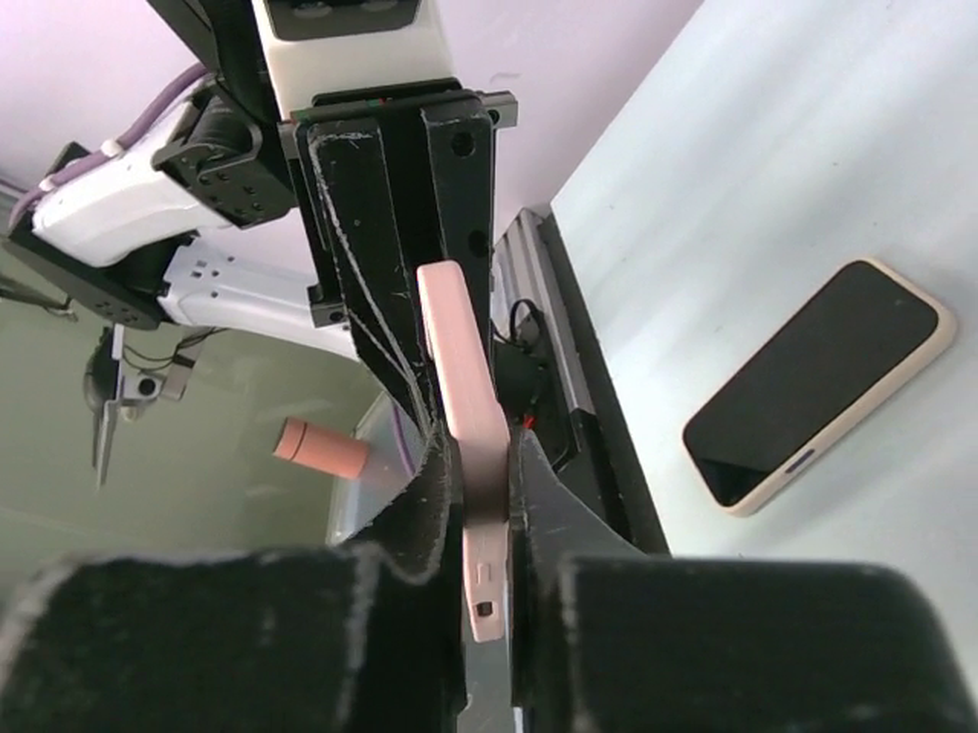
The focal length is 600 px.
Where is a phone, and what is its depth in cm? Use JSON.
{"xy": [871, 329], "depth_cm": 29.7}
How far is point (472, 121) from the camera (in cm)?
18.9
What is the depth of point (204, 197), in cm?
32.4
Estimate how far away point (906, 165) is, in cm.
32.7
